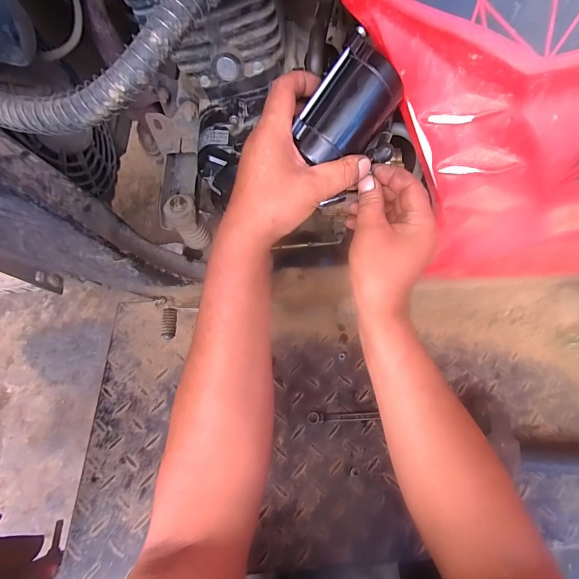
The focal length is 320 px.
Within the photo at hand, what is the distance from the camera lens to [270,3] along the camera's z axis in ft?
1.113

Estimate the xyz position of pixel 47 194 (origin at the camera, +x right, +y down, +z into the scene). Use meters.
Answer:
(-0.220, -0.084, 0.323)

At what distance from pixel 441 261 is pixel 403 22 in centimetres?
27.6

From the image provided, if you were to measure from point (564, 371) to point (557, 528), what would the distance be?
20.7 cm

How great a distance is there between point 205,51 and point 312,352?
38.0 cm

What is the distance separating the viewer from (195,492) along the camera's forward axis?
25.0 cm

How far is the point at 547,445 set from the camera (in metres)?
0.398

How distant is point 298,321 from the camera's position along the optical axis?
0.496 m

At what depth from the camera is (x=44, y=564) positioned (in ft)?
1.216

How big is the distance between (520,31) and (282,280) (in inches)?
14.83

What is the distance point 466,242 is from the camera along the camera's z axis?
41.0 cm

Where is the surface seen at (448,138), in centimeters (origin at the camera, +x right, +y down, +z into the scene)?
(16.4, -15.1, 32.9)

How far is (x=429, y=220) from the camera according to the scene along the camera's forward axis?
0.923ft

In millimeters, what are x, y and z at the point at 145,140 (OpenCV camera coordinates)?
(-229, -237, 564)

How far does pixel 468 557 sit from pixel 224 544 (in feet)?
0.628

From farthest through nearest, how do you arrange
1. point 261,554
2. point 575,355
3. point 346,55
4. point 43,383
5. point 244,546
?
point 43,383, point 575,355, point 261,554, point 346,55, point 244,546

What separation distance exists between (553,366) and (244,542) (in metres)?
0.480

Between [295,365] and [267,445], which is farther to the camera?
[295,365]

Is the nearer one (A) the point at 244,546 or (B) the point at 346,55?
(A) the point at 244,546

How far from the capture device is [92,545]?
367mm

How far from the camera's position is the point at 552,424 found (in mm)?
409

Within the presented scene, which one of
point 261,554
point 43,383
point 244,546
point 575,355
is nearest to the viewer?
point 244,546

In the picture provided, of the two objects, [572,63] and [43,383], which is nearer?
[572,63]
